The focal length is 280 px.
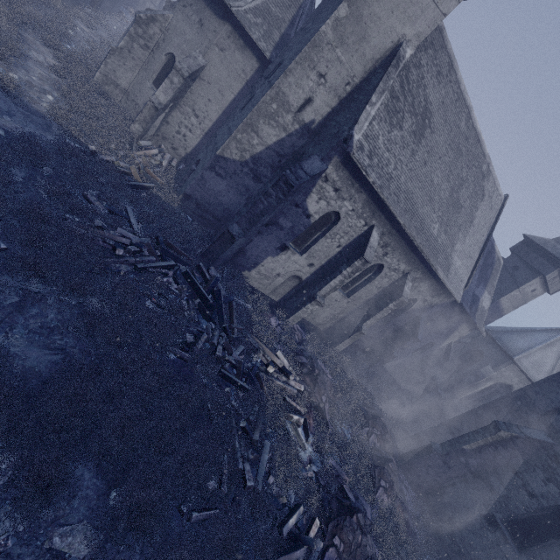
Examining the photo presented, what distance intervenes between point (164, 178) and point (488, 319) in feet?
97.6

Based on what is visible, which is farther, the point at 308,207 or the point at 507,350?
the point at 507,350

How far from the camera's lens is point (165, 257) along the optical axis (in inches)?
384

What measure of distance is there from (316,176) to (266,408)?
27.1 ft

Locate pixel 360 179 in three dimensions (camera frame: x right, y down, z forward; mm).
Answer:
(3256, -4031, 11266)

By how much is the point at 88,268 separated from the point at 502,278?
30659mm

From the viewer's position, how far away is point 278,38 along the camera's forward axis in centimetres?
1323

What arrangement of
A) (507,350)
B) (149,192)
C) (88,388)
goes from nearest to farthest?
(88,388), (149,192), (507,350)

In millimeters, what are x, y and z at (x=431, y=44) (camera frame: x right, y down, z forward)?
(6337, -9843, 11688)

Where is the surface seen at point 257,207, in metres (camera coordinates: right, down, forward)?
(-0.82, -2.67, 10.35)

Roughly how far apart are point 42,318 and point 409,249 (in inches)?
570

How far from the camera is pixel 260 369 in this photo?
10062 mm

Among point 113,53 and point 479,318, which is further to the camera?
point 479,318

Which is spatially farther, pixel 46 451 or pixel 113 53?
pixel 113 53

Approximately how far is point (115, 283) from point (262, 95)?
9011mm

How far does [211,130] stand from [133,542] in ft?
53.0

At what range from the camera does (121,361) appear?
6.35 meters

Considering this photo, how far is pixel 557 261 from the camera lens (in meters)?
22.7

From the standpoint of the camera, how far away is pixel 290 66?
1041cm

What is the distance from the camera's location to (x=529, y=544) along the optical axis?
10438 millimetres

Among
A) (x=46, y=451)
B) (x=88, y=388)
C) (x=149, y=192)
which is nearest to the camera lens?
(x=46, y=451)

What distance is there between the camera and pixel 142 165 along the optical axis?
11.9 metres

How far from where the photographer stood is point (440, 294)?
1722 cm
